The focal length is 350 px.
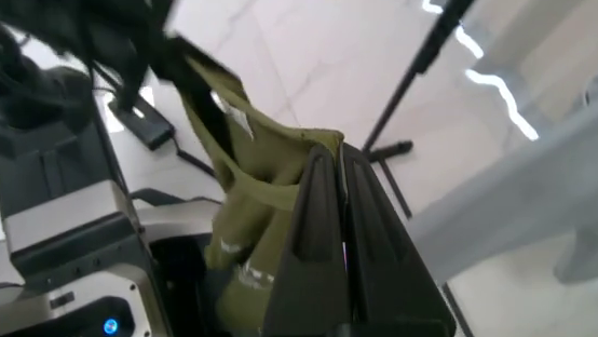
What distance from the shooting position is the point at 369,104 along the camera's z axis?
4.120 feet

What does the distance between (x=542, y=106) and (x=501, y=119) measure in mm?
139

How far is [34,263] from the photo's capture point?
43.7cm

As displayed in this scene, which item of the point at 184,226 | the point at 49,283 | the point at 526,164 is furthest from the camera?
the point at 184,226

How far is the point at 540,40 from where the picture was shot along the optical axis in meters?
1.18

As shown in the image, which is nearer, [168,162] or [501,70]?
[168,162]

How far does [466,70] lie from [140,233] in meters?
1.35

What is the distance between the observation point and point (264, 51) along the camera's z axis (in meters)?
1.29

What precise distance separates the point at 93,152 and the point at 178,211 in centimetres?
28.0

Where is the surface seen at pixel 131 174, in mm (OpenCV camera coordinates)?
(-491, 17, 1027)

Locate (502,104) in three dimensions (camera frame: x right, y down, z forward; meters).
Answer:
(0.798, -0.252, 1.334)

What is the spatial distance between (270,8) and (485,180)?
123.7cm

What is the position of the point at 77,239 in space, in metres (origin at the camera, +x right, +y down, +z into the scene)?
(-0.283, 0.090, 0.447)

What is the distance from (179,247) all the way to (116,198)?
286mm

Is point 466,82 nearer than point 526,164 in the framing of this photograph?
No

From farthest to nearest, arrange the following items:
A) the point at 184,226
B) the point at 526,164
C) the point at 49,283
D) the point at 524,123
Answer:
the point at 524,123, the point at 184,226, the point at 49,283, the point at 526,164

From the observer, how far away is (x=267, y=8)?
1381mm

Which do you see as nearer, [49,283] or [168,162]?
[49,283]

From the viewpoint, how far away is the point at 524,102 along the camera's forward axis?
4.253 ft

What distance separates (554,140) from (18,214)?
0.61 meters

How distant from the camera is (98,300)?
1.435ft

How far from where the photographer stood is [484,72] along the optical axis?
136.7 cm

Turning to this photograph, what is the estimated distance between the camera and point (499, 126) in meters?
1.29
